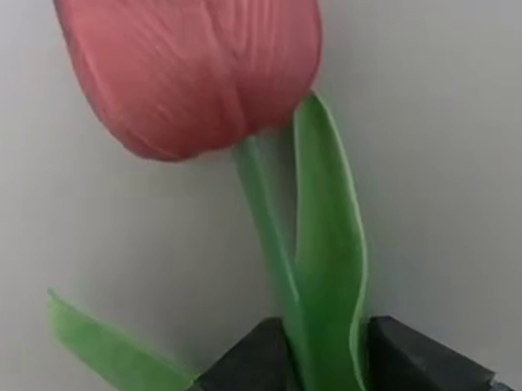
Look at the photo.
lateral move to align with the leaf near (139, 372) ... 36mm left
left or right the dusky-pink tulip near (196, 40) ... left
the leaf near (139, 372) depth value ... 94mm
